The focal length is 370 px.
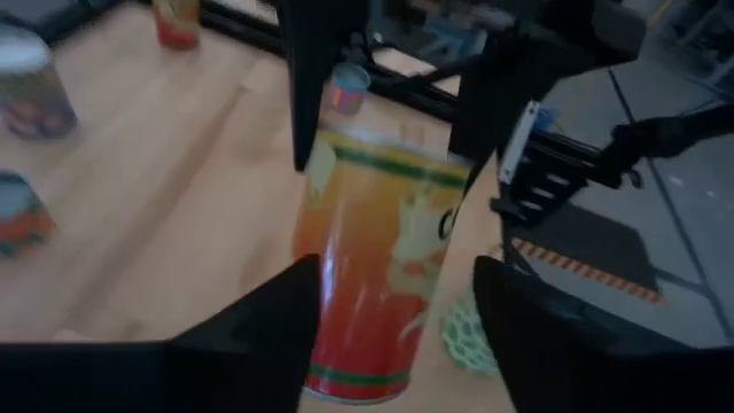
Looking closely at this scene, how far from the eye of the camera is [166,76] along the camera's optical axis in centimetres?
57.7

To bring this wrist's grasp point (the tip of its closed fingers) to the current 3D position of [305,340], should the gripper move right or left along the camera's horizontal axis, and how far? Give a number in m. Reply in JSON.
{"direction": "left", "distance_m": 0.025}

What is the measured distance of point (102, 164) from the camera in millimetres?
454

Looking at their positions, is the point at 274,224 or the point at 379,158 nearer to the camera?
the point at 379,158

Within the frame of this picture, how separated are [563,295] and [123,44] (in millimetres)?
729

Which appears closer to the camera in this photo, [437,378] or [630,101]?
[437,378]

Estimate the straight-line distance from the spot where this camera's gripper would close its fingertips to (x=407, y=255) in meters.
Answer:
0.033

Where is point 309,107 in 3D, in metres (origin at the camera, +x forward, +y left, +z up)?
(0.148, 0.024, 0.041)

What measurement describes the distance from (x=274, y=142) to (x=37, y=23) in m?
0.388

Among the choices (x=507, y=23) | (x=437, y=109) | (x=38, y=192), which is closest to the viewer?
(x=507, y=23)

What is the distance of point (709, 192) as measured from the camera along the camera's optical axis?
107.47 inches

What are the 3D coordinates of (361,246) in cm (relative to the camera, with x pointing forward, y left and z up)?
(13.9, 0.3, -1.3)

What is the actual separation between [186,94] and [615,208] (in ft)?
8.050

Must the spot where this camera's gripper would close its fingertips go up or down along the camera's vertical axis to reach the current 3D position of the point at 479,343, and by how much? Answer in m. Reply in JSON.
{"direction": "down", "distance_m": 0.075}

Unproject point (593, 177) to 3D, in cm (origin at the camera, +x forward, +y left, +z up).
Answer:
(76.0, -46.2, 6.8)

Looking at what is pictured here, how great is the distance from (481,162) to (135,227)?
405mm

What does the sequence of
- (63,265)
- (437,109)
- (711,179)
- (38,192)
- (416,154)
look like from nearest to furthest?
(416,154), (63,265), (38,192), (437,109), (711,179)

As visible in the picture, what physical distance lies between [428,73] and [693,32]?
5.117 meters

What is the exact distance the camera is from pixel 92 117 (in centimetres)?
49.0

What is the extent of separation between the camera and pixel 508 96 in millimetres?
165

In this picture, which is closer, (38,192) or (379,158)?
(379,158)

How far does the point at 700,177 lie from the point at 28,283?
12.466 ft

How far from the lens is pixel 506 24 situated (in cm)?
16.8

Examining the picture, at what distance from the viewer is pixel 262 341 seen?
6.2 centimetres

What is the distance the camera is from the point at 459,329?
10.70 inches

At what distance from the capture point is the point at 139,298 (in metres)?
0.379

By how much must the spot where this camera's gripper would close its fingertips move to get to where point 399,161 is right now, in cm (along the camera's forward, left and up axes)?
(2.4, -0.1, 3.7)
